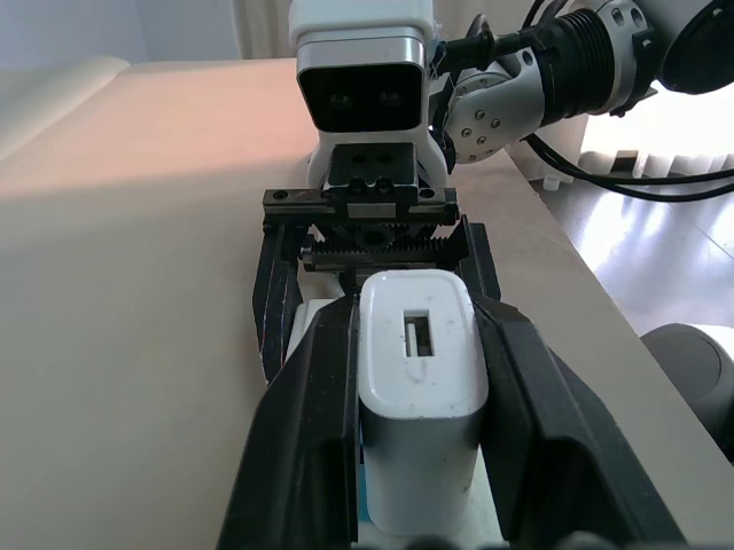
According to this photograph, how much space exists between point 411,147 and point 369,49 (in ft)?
0.15

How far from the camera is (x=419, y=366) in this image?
7.6cm

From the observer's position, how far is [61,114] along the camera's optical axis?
1.364 ft

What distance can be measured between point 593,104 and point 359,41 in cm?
17.7

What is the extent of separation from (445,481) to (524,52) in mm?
228

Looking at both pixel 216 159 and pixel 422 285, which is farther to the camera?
pixel 216 159

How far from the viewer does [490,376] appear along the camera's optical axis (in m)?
0.07

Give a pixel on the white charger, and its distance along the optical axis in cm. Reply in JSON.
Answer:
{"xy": [421, 395], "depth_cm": 7.2}

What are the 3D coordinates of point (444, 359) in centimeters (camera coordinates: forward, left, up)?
(7.7, -1.3, -1.4)

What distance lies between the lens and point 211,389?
0.17m

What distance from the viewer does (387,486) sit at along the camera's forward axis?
0.270 ft

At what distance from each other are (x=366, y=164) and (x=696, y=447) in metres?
0.15

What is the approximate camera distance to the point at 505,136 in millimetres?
258

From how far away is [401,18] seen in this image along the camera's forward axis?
13.3 centimetres

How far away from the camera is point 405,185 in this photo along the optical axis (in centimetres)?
16.6

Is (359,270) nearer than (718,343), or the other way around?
(359,270)

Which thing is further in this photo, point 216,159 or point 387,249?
point 216,159

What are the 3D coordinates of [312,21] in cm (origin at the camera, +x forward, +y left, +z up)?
(13.5, 1.6, 7.7)
